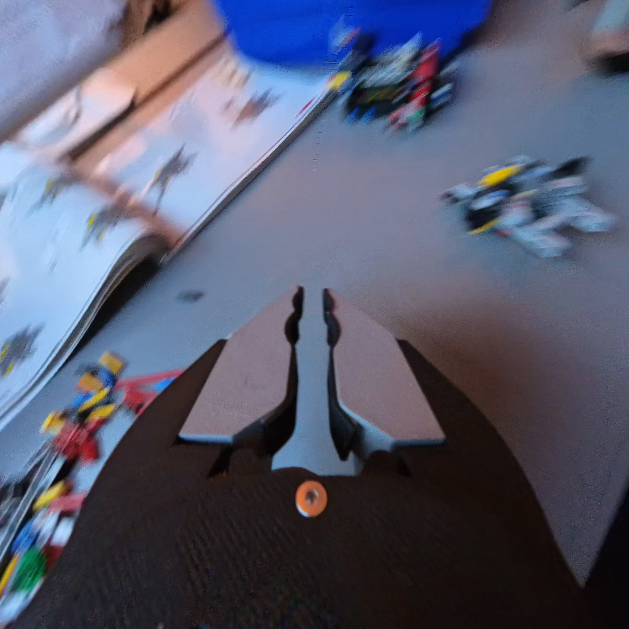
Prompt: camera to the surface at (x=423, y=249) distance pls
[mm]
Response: ~200 mm.

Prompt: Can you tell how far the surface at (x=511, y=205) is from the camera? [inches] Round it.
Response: ~7 in.

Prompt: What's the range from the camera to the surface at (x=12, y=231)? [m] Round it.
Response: ~0.27 m.

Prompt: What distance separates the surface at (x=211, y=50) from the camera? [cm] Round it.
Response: ~40 cm.

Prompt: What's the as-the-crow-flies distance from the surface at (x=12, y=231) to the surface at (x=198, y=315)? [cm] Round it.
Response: ~23 cm.

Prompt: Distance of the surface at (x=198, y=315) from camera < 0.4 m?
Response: Yes.

